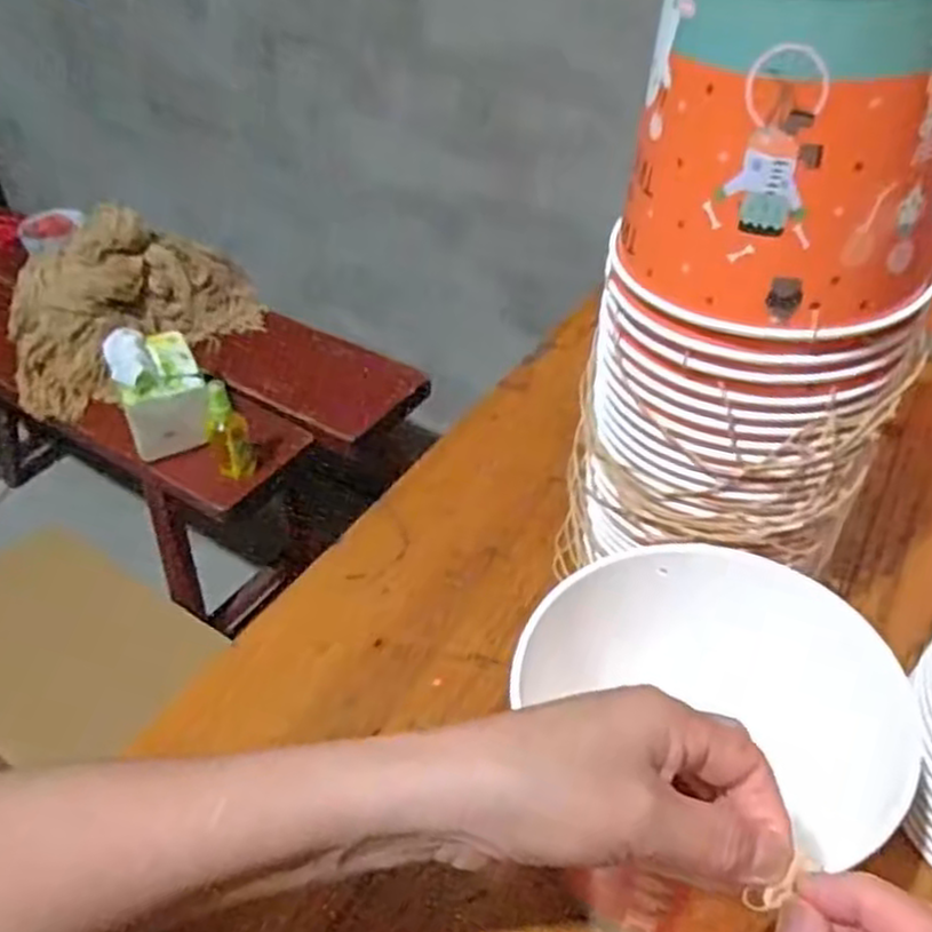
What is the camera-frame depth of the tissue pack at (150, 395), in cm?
99.2
